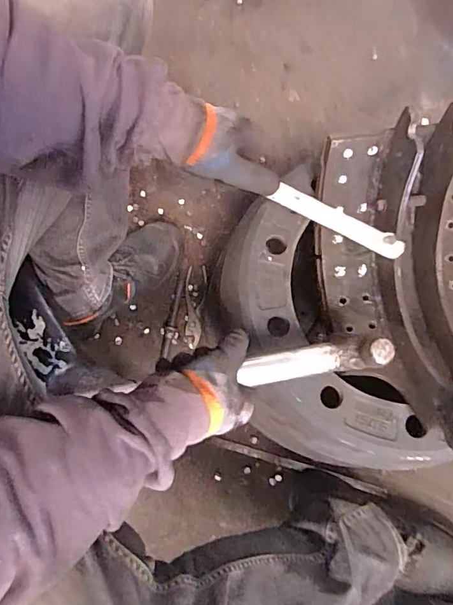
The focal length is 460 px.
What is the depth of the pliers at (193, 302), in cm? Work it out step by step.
Opposite edges: (201, 265), (195, 348)
True span parallel to the image plane ≈ 14.4 cm
Apparent span = √((201 - 195)² + (348 - 265)²) = 83 px
Distance from the camera = focal length · true span / apparent span = 460 · 14.4 / 83 = 79.8 cm
